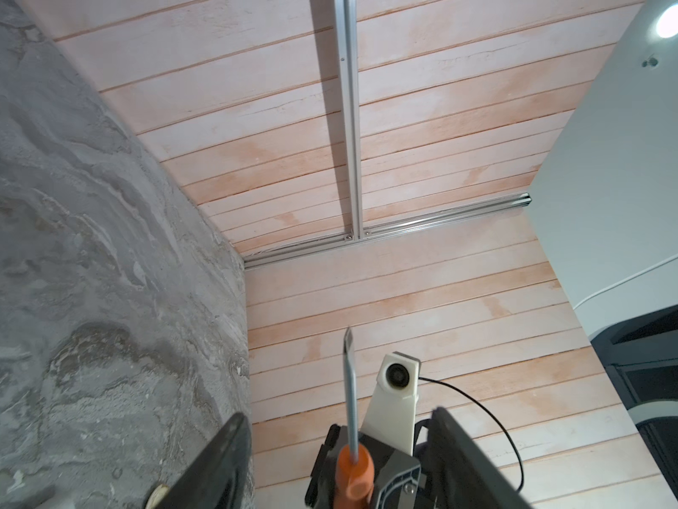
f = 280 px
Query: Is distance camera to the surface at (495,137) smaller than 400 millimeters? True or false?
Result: false
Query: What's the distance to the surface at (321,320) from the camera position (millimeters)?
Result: 864 millimeters
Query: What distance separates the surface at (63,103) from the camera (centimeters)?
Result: 35.3 centimeters
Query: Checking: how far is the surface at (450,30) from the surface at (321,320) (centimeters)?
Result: 70.2 centimeters
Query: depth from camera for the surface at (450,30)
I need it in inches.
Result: 19.4 inches
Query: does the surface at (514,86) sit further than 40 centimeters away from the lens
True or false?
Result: true
